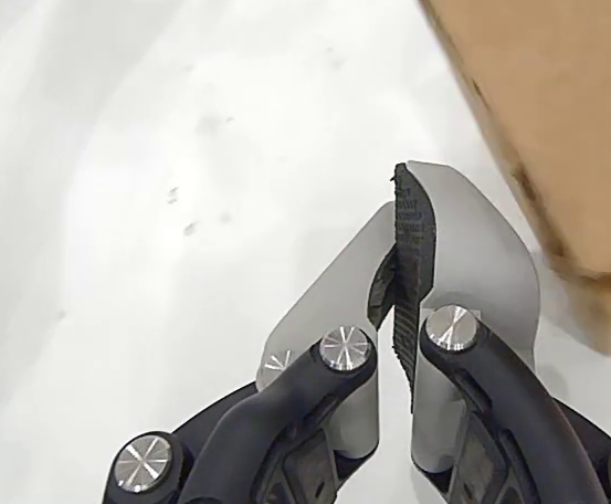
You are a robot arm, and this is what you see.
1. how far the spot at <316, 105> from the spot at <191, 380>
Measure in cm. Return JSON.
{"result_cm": 11.6}
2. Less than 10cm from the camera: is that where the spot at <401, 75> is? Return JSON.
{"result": false}
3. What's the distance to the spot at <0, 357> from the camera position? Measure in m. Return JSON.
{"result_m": 0.286}
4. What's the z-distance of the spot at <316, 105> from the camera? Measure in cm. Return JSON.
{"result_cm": 22.2}
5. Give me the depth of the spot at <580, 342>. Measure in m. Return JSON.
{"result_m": 0.144}
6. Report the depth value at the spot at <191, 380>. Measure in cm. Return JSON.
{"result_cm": 21.9}
